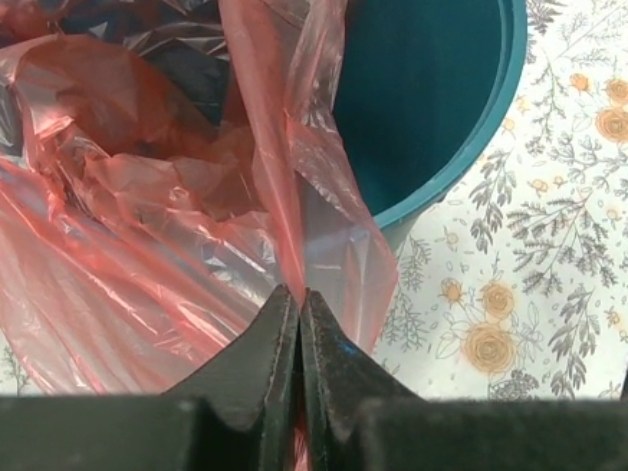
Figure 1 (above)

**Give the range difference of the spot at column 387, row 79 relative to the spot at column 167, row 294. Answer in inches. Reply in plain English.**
Close to 8.4 inches.

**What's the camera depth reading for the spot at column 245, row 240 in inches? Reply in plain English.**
Close to 6.6 inches.

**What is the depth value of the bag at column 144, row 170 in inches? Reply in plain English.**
Roughly 7.6 inches.

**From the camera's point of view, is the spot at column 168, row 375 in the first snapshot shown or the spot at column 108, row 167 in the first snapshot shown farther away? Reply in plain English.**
My answer is the spot at column 108, row 167 in the first snapshot shown.

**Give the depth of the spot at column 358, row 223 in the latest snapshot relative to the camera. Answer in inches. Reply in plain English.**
That's 6.8 inches.

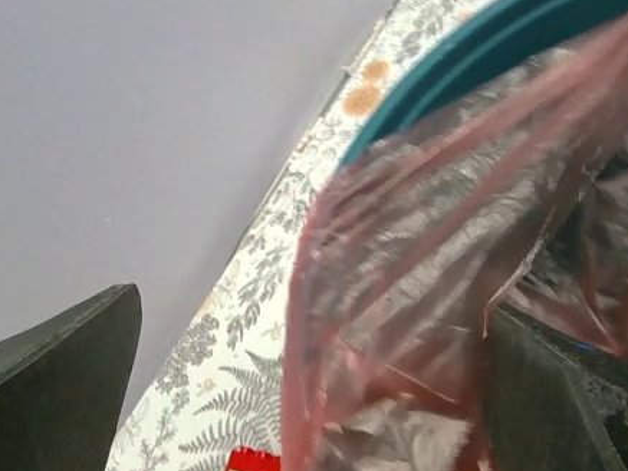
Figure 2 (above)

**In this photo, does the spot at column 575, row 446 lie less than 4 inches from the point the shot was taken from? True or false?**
true

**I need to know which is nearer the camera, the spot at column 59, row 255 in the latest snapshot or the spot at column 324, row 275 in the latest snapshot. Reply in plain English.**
the spot at column 324, row 275 in the latest snapshot

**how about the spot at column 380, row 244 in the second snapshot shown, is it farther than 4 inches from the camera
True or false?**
true

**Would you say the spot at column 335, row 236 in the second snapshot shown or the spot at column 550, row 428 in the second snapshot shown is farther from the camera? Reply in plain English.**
I think the spot at column 335, row 236 in the second snapshot shown.

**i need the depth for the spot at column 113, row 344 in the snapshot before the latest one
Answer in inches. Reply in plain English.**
6.6 inches from the camera.

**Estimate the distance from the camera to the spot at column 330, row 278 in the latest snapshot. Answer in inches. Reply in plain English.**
The camera is 6.0 inches from the spot at column 330, row 278 in the latest snapshot.

